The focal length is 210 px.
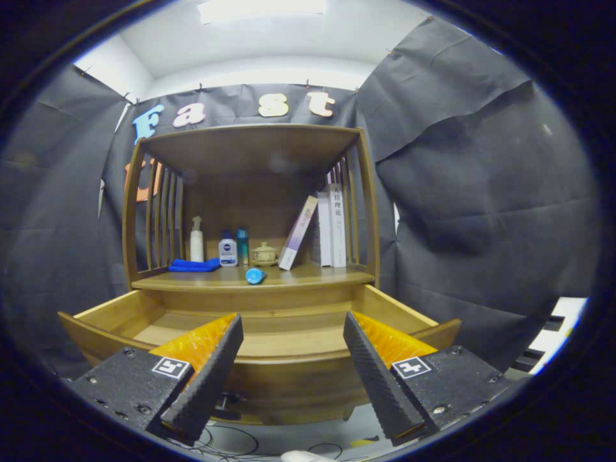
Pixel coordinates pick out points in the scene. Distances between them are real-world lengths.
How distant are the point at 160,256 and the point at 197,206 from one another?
0.28 m

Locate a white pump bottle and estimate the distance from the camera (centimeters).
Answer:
(197, 240), 63.8 centimeters

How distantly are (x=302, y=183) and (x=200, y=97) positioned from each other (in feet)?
4.34

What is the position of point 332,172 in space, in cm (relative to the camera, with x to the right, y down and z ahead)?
(8.6, -23.6, 69.6)

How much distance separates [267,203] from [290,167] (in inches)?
6.77

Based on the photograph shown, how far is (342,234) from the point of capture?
58.5cm

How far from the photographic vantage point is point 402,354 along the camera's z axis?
0.08m

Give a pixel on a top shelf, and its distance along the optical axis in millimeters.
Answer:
(253,138), 453 millimeters

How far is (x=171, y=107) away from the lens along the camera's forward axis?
1.00 m

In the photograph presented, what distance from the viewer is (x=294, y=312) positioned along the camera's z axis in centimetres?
45.6

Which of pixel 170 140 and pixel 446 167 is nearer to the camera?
pixel 170 140

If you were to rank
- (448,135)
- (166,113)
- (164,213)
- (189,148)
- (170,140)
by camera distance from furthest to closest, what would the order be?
(166,113)
(448,135)
(164,213)
(189,148)
(170,140)

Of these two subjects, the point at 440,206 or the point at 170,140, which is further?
the point at 440,206

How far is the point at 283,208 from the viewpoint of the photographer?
756 mm

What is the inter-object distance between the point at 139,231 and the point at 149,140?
793mm

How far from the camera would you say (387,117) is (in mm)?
1016

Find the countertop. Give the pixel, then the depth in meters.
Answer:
[323,276], 0.470 meters

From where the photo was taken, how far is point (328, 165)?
2.222 feet

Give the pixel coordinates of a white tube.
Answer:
[227,250]

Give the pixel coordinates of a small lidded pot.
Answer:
(265, 252)

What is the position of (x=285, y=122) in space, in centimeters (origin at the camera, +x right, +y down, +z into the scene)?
(-15.1, -88.4, 127.3)

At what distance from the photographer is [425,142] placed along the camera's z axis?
2.510 feet
